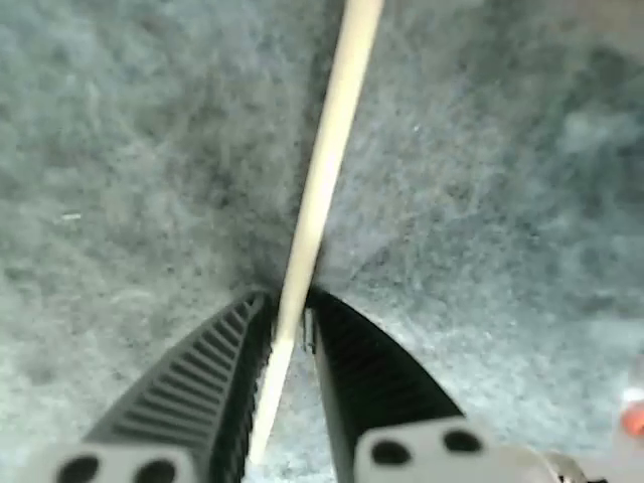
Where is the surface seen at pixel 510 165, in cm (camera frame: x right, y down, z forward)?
(4.2, -1.8, 10.2)

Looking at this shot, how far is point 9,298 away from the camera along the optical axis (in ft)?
0.32

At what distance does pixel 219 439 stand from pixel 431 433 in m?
0.04

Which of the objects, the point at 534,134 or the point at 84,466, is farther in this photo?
the point at 534,134

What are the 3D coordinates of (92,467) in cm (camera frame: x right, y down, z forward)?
(-3.6, 3.5, 7.1)

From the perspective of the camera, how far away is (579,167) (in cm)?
10.7

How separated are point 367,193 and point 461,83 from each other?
0.094 ft

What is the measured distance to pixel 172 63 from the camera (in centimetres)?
7.4

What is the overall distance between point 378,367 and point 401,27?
0.07 metres

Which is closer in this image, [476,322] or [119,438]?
[119,438]

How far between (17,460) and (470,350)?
0.14 m

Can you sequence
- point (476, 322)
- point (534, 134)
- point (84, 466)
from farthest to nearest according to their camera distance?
1. point (476, 322)
2. point (534, 134)
3. point (84, 466)

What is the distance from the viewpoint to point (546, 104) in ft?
0.31

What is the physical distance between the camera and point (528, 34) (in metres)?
0.08

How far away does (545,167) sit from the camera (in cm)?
10.5

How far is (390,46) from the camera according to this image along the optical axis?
80 mm

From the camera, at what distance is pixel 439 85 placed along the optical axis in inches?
3.40

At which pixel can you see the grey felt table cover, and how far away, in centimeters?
[121,151], 8.1 centimeters
